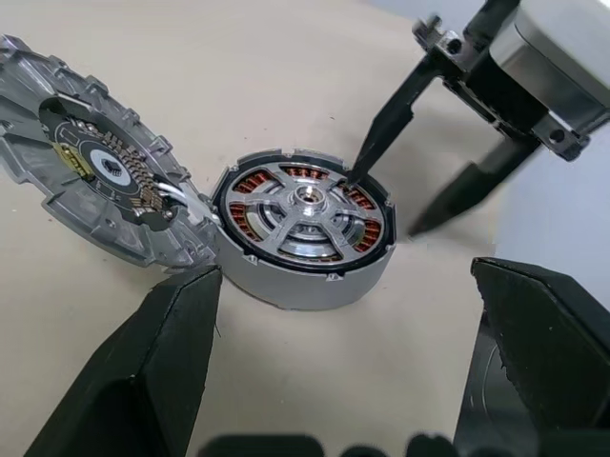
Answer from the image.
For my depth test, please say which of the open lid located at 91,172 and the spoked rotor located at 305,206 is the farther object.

spoked rotor

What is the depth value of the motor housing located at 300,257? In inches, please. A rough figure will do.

6

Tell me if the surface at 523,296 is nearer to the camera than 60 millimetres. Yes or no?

No

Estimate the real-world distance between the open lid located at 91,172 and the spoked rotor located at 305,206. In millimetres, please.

89

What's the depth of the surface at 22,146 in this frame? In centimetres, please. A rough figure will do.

8

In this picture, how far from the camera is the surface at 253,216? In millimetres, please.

159

